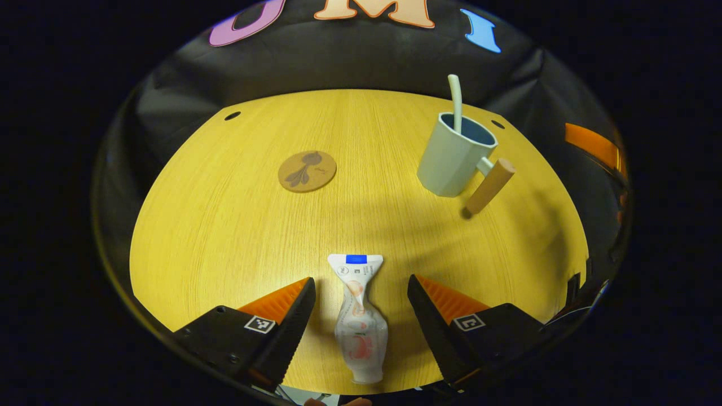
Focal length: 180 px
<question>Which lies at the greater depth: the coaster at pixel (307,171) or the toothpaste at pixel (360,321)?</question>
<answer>the coaster</answer>
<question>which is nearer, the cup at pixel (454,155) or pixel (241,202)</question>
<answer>the cup at pixel (454,155)</answer>
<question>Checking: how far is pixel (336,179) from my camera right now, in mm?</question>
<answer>234 mm</answer>
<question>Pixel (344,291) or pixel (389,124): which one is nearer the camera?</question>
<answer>pixel (344,291)</answer>
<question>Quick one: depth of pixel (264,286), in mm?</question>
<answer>149 mm</answer>
